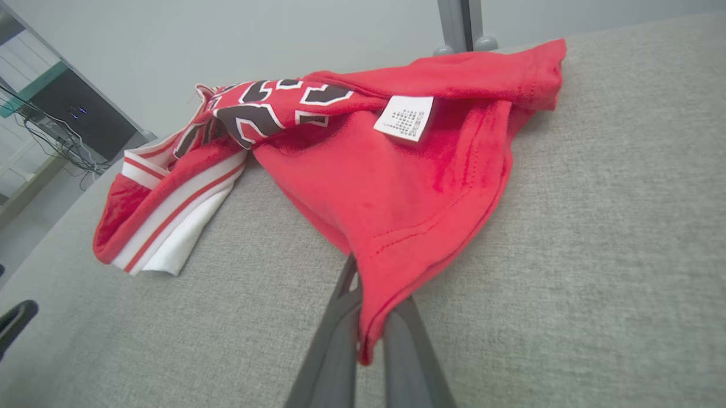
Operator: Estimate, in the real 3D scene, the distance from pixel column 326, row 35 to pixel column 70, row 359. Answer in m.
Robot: Approx. 0.594 m.
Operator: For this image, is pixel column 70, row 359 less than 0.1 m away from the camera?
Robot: No.
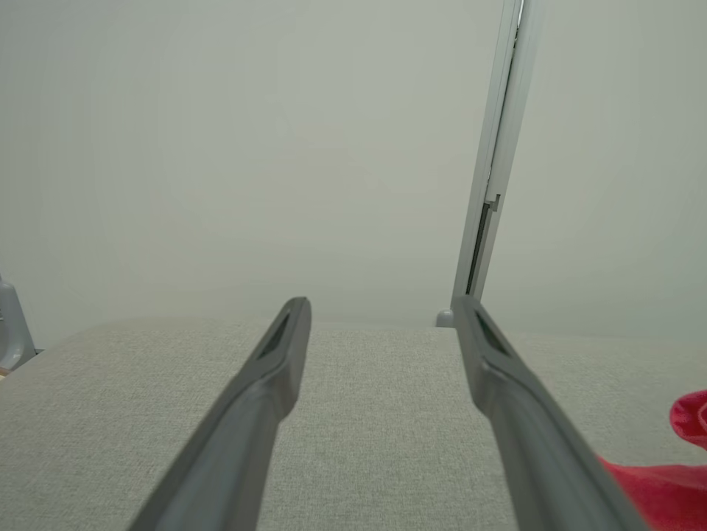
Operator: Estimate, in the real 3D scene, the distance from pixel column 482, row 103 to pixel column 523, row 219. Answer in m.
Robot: Approx. 0.238 m.
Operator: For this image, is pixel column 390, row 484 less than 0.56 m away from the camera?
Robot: Yes.
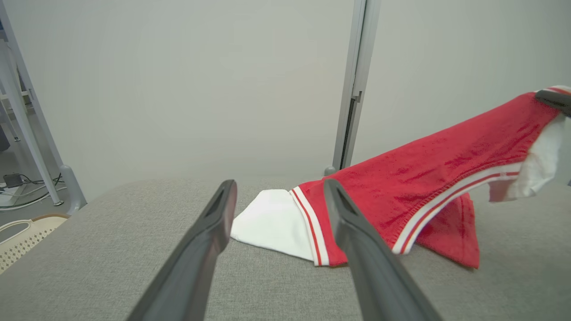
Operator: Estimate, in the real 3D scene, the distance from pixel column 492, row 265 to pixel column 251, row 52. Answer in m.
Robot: Approx. 0.675 m.
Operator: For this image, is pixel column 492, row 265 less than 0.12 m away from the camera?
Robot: No.
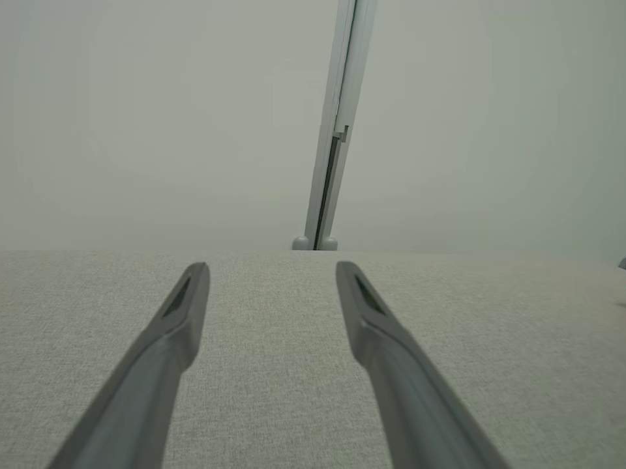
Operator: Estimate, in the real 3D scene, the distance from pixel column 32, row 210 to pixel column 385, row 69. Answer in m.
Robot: Approx. 0.782 m.
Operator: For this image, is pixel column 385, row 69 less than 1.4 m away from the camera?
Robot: Yes.
